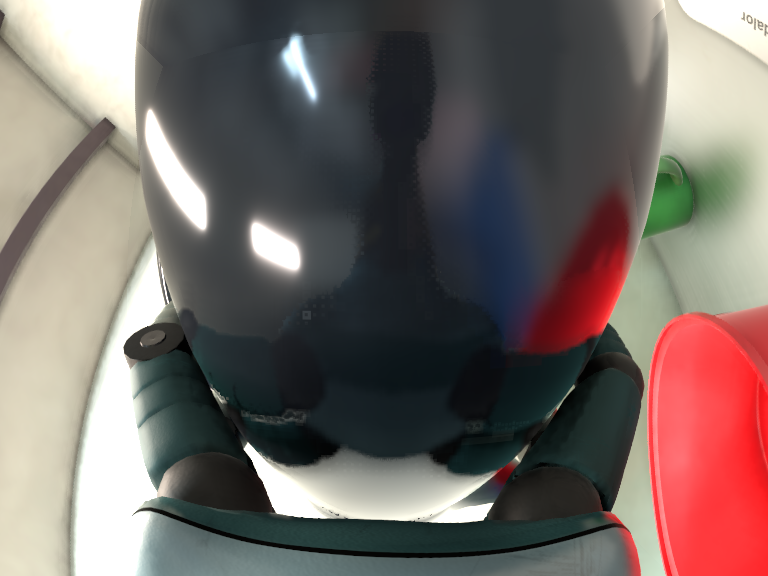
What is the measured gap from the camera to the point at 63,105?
1.017m

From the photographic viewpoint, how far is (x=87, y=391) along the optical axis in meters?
1.059

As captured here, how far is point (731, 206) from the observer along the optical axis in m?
0.145

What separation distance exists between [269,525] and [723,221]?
0.332 meters

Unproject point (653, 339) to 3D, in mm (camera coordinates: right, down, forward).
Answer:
(306, 58, 280)

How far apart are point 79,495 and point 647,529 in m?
1.762

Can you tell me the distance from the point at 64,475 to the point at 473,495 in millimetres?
1807

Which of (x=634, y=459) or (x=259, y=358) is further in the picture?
(x=634, y=459)

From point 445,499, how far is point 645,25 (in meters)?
0.103

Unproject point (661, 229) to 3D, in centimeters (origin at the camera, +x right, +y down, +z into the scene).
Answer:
(26.2, -5.5, 22.8)

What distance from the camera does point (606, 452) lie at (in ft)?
0.134

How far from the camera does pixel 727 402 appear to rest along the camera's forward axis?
14.2 centimetres

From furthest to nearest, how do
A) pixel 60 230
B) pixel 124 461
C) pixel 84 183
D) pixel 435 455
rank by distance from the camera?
pixel 84 183 → pixel 60 230 → pixel 124 461 → pixel 435 455

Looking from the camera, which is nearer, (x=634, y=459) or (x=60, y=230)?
(x=634, y=459)

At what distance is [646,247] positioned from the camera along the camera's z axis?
1.083ft

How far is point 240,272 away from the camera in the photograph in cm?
3.6

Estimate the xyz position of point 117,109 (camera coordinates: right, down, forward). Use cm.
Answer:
(-145.6, -97.6, 117.7)

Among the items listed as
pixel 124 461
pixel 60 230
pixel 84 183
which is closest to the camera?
pixel 124 461

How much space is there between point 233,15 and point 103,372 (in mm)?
1657

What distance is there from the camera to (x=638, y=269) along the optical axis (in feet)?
1.067

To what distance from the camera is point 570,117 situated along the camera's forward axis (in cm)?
2.6

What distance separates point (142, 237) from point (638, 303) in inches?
84.37

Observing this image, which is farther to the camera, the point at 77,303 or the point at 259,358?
the point at 77,303
